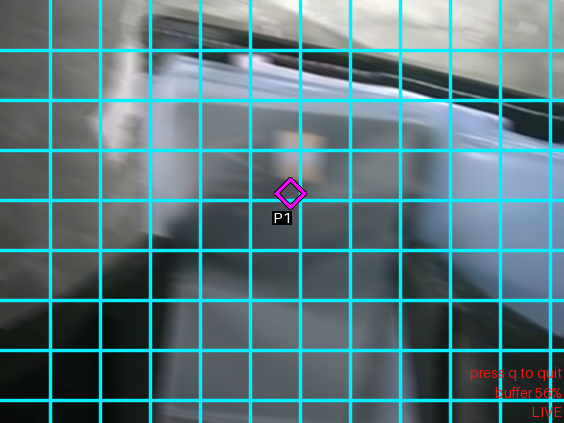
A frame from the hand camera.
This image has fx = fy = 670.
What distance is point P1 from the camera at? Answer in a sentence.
I'd estimate 14.2 centimetres.
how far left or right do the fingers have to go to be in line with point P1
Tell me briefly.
About 0.3 centimetres to the left.
